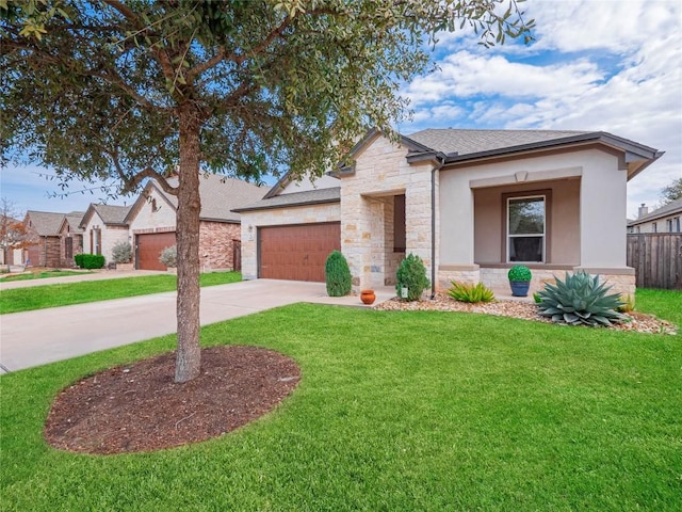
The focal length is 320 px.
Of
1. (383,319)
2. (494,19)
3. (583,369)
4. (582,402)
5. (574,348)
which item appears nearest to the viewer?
(494,19)

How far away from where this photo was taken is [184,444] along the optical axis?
2.68 meters

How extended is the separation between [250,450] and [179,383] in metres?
1.63

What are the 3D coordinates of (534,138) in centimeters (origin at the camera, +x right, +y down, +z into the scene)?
(527, -321, 881)

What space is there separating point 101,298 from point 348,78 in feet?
35.6

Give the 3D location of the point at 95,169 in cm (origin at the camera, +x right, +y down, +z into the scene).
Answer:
(-336, -119, 443)

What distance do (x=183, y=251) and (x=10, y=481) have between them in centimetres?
222

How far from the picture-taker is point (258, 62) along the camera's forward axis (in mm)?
3084

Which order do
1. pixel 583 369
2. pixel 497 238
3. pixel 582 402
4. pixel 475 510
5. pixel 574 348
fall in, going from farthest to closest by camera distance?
pixel 497 238, pixel 574 348, pixel 583 369, pixel 582 402, pixel 475 510

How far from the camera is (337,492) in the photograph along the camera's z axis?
213cm

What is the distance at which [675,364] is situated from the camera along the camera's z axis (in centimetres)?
413

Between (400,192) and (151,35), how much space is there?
7.54 m

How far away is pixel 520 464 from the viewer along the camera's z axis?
237 centimetres

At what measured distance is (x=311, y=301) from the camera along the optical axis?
889cm

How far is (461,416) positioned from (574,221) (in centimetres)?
893

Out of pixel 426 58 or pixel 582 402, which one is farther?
pixel 426 58

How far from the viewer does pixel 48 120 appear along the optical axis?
3.78m

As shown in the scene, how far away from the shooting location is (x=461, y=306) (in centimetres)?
780

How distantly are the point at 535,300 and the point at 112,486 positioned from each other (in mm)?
7855

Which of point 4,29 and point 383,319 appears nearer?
point 4,29

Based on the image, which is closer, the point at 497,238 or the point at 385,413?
the point at 385,413

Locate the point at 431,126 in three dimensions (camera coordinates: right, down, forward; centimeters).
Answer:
(353, -507, 1268)

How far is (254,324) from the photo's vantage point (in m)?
6.45
